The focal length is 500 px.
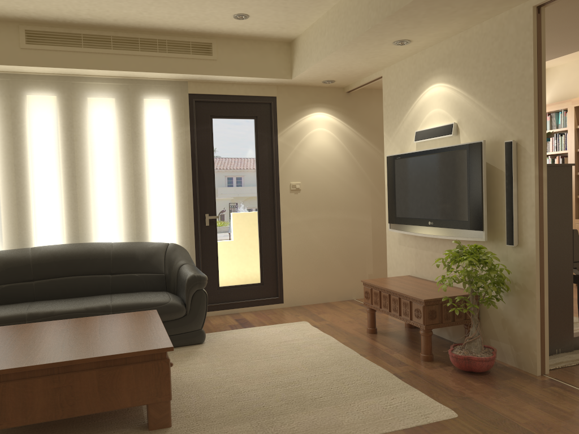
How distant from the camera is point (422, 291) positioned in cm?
412

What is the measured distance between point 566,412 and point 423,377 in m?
0.92

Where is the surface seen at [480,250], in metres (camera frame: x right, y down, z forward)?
(1.39, 0.24, 3.64)

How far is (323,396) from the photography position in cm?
329

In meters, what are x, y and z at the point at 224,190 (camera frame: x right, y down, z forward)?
(-0.74, -0.30, 5.68)

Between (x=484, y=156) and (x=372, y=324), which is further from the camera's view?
(x=372, y=324)

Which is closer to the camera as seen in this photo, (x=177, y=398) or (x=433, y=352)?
(x=177, y=398)

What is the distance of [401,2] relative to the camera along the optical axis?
349 cm

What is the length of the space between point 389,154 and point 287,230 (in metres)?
1.51

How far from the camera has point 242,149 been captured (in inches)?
226

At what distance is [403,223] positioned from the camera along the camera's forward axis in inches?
189

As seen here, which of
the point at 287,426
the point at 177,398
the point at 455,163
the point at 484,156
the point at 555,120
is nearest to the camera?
the point at 287,426

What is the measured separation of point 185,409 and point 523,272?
250 cm

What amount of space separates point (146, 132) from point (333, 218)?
94.1 inches

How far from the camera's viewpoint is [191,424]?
2.95 m

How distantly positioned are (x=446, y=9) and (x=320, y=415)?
9.39 ft

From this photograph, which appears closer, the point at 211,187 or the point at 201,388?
the point at 201,388

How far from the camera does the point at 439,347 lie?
13.8 ft

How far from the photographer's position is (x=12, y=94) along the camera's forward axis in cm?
486

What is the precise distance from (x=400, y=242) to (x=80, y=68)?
11.7 feet

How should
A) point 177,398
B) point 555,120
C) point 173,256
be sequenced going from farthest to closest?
point 555,120
point 173,256
point 177,398

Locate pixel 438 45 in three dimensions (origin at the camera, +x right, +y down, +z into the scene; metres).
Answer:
(1.29, -1.49, 4.36)

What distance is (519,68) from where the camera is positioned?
353cm
